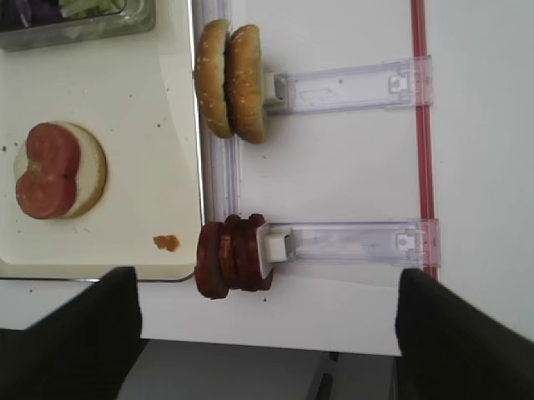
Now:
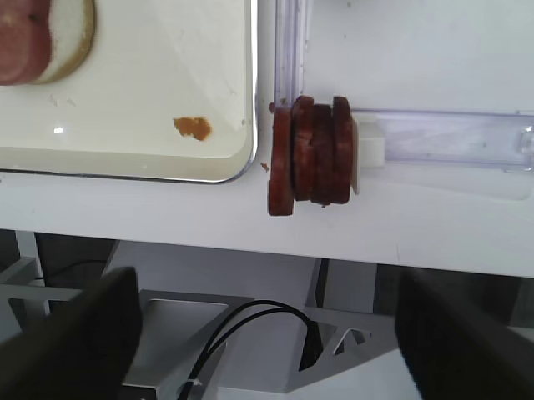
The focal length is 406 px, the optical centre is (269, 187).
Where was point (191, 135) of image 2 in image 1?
[165, 248]
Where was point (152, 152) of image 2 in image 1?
[138, 262]
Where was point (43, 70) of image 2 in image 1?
[69, 209]
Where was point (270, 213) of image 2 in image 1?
[202, 293]
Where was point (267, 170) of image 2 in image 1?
hidden
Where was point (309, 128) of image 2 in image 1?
[229, 233]
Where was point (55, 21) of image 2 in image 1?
[80, 177]
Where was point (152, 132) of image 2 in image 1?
[138, 247]
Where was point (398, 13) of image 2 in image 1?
[296, 160]
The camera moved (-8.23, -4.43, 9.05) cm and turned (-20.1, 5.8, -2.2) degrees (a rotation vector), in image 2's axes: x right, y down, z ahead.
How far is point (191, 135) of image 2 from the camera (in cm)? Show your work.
In image 1: (165, 248)
Lens distortion: small
Corrected for the turn = (165, 248) rotated by (20.1, -5.8, 2.2) degrees = (118, 98)
Shift in x = 118 - 191 = -73 px
Pixels from centre = 118 - 269 = -151 px
Depth = (focal length * move right - pixels from centre * move ahead) / shift = (406 * (-8.23) - (-151) * 9.05) / (-73) = (-3341.38 - (-1366.55)) / (-73) = -1974.83 / (-73) = 27.1 cm
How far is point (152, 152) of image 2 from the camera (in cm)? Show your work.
In image 1: (138, 262)
Lens distortion: small
Corrected for the turn = (138, 262) rotated by (20.1, -5.8, 2.2) degrees = (91, 112)
Shift in x = 91 - 152 = -61 px
Pixels from centre = 91 - 269 = -178 px
Depth = (focal length * move right - pixels from centre * move ahead) / shift = (406 * (-8.23) - (-178) * 9.05) / (-61) = (-3341.38 - (-1610.9)) / (-61) = -1730.48 / (-61) = 28.4 cm
